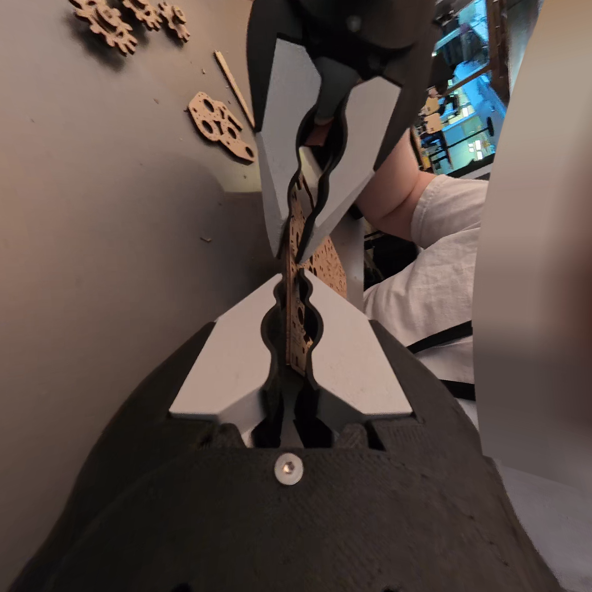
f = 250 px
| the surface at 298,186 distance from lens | 204 mm |
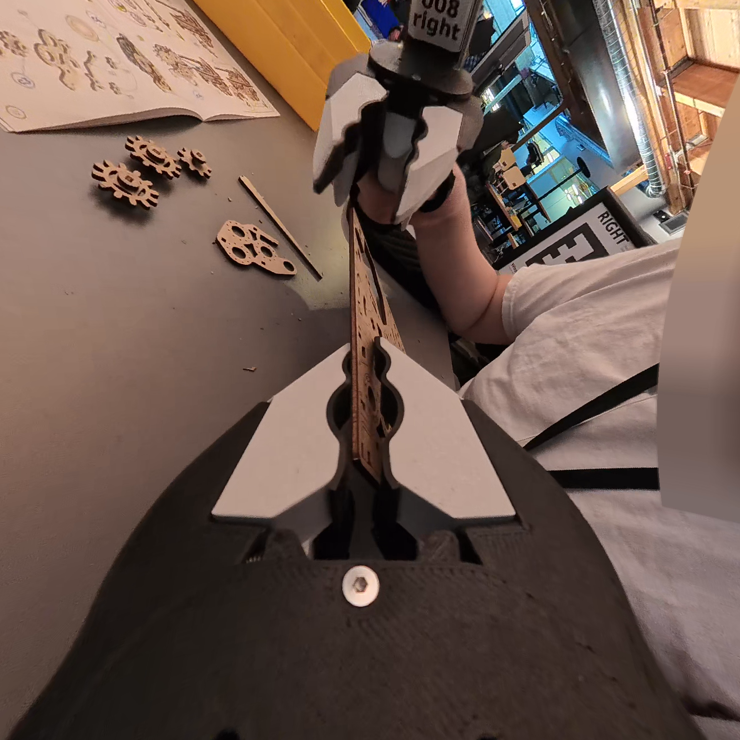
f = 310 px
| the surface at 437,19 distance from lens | 202 mm |
